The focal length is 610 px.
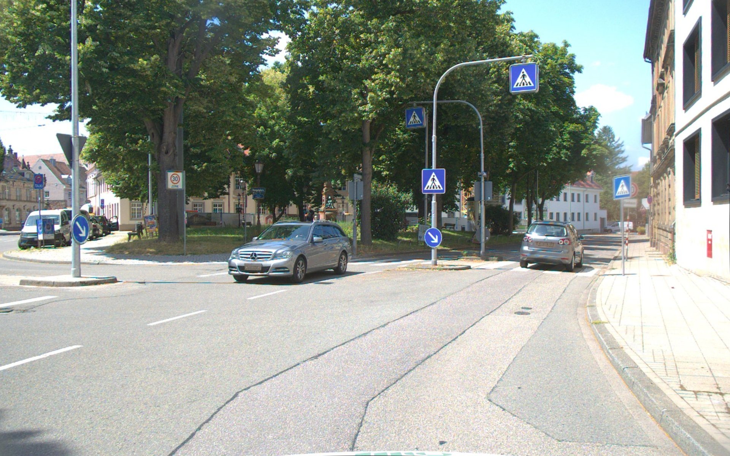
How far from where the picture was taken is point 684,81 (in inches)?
805

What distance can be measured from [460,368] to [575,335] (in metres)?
2.76

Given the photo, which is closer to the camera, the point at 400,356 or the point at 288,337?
the point at 400,356

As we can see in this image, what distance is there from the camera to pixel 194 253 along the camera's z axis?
75.6 feet

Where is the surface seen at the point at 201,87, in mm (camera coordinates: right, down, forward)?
(-7924, -6089, 28724)

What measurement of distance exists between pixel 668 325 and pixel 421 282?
21.6 feet

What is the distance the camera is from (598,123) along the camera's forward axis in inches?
2086

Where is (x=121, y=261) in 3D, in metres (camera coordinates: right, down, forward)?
(-8.59, 1.22, 21.15)

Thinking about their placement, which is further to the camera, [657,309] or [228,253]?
[228,253]

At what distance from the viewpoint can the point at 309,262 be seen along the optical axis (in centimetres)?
1512

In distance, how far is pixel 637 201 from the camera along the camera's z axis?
23896 mm

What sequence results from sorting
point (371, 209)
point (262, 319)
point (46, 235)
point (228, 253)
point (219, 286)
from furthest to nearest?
point (371, 209)
point (46, 235)
point (228, 253)
point (219, 286)
point (262, 319)

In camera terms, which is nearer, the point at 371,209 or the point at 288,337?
the point at 288,337

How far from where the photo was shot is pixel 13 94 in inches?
906

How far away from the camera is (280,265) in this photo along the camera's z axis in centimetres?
1460

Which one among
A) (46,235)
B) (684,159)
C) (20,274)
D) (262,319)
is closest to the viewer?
(262,319)

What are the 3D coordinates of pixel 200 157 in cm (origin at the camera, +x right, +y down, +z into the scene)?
(-953, -354, 3432)

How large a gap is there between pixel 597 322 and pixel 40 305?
360 inches

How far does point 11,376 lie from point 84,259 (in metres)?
16.8

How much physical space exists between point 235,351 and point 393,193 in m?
28.3

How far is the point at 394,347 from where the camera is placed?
294 inches

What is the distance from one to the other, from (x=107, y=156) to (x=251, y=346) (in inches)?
1229

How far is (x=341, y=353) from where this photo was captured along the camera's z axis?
7110mm
